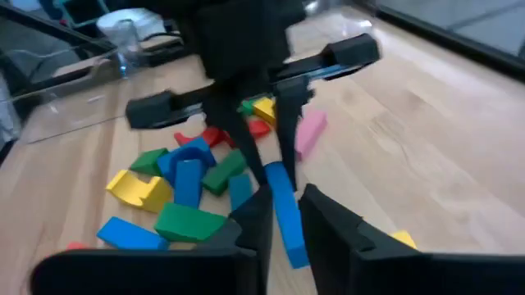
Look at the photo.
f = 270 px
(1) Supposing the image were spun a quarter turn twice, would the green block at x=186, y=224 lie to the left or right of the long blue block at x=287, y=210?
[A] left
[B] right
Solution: [B]
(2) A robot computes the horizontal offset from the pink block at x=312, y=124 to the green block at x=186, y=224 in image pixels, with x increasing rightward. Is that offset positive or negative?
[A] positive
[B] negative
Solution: [B]
